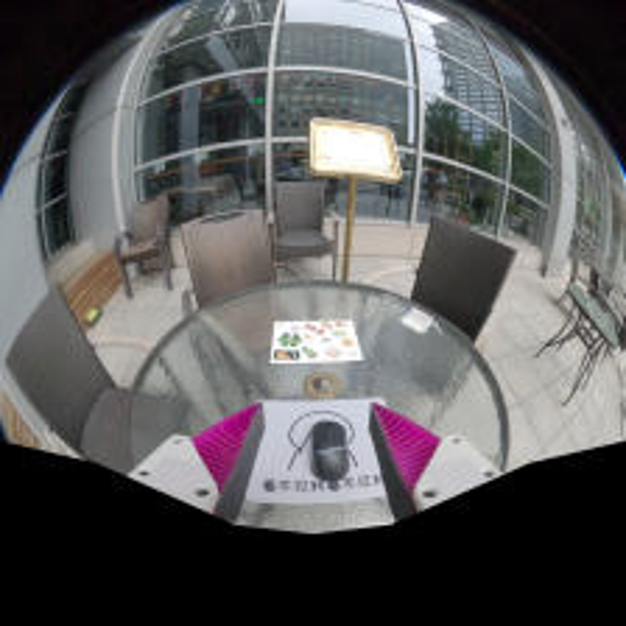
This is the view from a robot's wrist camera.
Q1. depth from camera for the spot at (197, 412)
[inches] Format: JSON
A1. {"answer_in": 17.0}

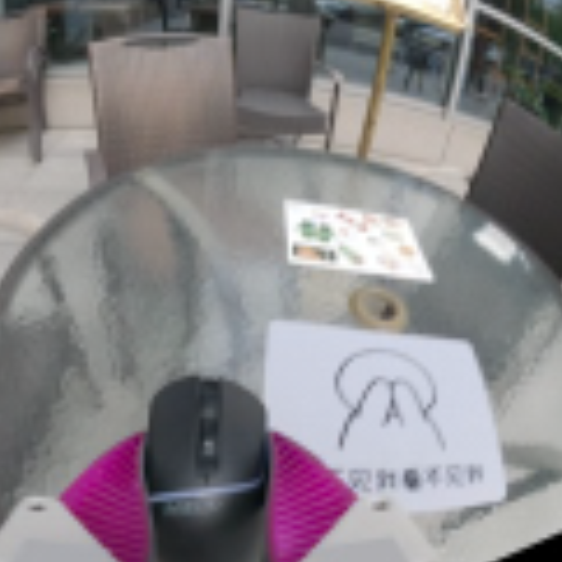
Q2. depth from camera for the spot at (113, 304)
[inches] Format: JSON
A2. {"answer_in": 16.7}

